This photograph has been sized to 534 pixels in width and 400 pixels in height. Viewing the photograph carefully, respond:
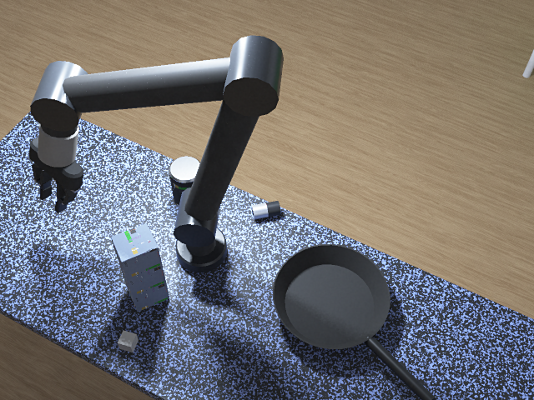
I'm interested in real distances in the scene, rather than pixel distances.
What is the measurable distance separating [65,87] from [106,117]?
55.88 inches

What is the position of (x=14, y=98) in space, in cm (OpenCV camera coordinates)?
(-96.4, -38.7, 259.9)

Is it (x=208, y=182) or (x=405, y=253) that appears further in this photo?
(x=405, y=253)

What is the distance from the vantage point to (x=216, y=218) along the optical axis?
4.487ft

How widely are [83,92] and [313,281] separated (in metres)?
0.620

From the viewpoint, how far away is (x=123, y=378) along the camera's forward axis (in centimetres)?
133.1

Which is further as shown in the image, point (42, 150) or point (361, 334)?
point (361, 334)

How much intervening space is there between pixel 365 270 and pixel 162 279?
42.7 cm

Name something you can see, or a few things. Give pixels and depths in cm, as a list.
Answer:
- block [128, 341]: 133.9 cm
- box [141, 267]: 128.2 cm

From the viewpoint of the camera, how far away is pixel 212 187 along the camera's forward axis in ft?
4.059

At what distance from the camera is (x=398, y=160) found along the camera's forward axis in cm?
245.0

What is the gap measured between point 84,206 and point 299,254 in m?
0.511

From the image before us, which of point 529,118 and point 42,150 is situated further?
point 529,118

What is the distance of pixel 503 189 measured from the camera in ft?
7.813

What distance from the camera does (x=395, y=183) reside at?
2389 millimetres

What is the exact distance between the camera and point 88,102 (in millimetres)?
1147

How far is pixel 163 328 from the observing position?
138.6 cm

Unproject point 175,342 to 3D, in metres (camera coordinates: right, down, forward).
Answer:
(-0.184, 0.288, 1.369)
